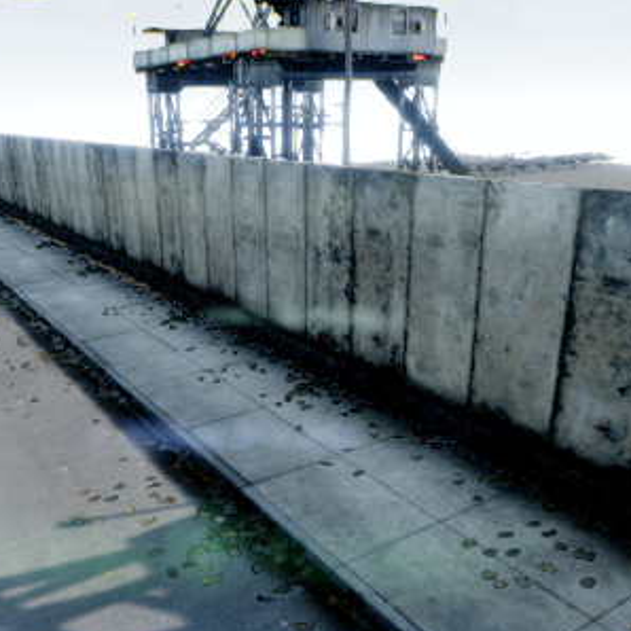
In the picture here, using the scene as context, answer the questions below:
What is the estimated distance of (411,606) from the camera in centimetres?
607

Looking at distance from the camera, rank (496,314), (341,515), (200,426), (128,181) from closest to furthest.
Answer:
(341,515)
(496,314)
(200,426)
(128,181)

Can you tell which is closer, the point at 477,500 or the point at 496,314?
the point at 477,500

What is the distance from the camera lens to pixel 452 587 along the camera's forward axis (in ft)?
20.8

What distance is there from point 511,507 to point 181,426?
461 cm

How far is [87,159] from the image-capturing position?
64.2 ft

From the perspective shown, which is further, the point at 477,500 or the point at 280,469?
the point at 280,469

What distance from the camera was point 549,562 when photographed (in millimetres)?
6746

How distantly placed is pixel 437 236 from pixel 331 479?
3.37 meters

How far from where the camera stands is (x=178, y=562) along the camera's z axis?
692cm

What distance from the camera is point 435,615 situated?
5.97m

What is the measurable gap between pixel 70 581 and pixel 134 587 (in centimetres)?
68

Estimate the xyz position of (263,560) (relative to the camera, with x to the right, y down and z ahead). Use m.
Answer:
(-0.56, 2.61, 6.99)

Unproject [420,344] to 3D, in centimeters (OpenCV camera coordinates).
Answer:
(141, 42, 945)

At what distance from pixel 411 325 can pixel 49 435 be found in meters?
5.52

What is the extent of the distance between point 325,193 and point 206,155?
3.96m

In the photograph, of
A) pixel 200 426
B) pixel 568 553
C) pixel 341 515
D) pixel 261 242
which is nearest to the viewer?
pixel 568 553

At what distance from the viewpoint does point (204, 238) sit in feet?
47.0

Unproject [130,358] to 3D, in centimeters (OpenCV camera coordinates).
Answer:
(-345, 83, 1227)

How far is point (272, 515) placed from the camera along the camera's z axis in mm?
7450

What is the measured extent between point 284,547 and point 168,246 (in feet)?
33.4

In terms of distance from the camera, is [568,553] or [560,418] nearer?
[568,553]

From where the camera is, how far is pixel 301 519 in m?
7.38
